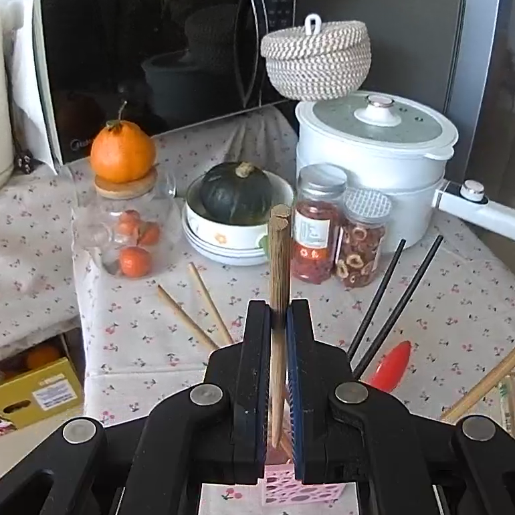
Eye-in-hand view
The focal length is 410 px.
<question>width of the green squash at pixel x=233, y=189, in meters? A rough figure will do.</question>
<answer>That'd be about 0.10 meters.</answer>
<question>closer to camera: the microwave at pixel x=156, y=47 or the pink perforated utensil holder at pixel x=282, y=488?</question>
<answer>the pink perforated utensil holder</answer>
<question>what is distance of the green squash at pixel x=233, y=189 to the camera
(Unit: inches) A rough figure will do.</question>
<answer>Roughly 21 inches.</answer>
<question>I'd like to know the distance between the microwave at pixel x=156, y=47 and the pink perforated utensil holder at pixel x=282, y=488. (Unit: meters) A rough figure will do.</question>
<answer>I get 0.57 meters.</answer>
